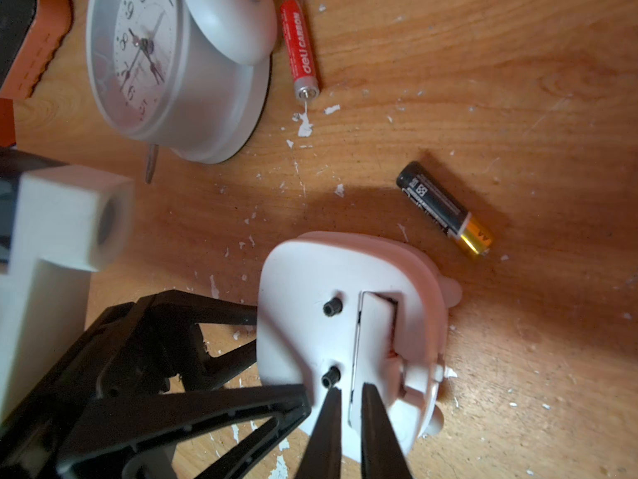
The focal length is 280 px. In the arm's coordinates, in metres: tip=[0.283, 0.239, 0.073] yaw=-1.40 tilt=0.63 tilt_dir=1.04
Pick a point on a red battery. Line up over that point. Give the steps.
Red battery: pixel (293, 23)
Where the gripper would land: (378, 375)
Gap right in the picture: about -0.064 m
Gap up in the picture: about 0.157 m
Picture right, in the arm's axes = (cos(yaw), sin(yaw)) = (cos(-1.40), sin(-1.40)) = (0.170, -0.985)
Picture up, in the arm's axes = (-sin(yaw), cos(yaw)) = (0.985, 0.170)
Move = gap right * picture right + gap up * picture up = -0.064 * (0.170, -0.985) + 0.157 * (0.985, 0.170) = (0.144, 0.090) m
Target = tip + move = (0.283, 0.239) + (0.144, 0.090) = (0.427, 0.329) m
Distance to move = sqrt(0.144^2 + 0.090^2) = 0.170 m
Lined up before the move (within 0.02 m)? 0.170 >= 0.02, so no
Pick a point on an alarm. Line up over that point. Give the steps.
Alarm: pixel (177, 57)
Where the gripper would land: (378, 375)
Gap right in the picture: about -0.103 m
Gap up in the picture: about 0.131 m
Picture right, in the arm's axes = (cos(yaw), sin(yaw)) = (cos(-1.40), sin(-1.40)) = (0.170, -0.985)
Picture up, in the arm's axes = (-sin(yaw), cos(yaw)) = (0.985, 0.170)
Move = gap right * picture right + gap up * picture up = -0.103 * (0.170, -0.985) + 0.131 * (0.985, 0.170) = (0.112, 0.124) m
Target = tip + move = (0.283, 0.239) + (0.112, 0.124) = (0.395, 0.363) m
Distance to move = sqrt(0.112^2 + 0.124^2) = 0.167 m
Lined up before the move (within 0.02 m)? 0.167 >= 0.02, so no
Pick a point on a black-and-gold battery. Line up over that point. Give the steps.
Black-and-gold battery: pixel (457, 221)
Where the gripper would land: (378, 375)
Gap right in the picture: about 0.024 m
Gap up in the picture: about 0.058 m
Picture right, in the arm's axes = (cos(yaw), sin(yaw)) = (cos(-1.40), sin(-1.40)) = (0.170, -0.985)
Picture up, in the arm's axes = (-sin(yaw), cos(yaw)) = (0.985, 0.170)
Move = gap right * picture right + gap up * picture up = 0.024 * (0.170, -0.985) + 0.058 * (0.985, 0.170) = (0.061, -0.014) m
Target = tip + move = (0.283, 0.239) + (0.061, -0.014) = (0.344, 0.225) m
Distance to move = sqrt(0.061^2 + (-0.014)^2) = 0.063 m
Lined up before the move (within 0.02 m)? 0.063 >= 0.02, so no
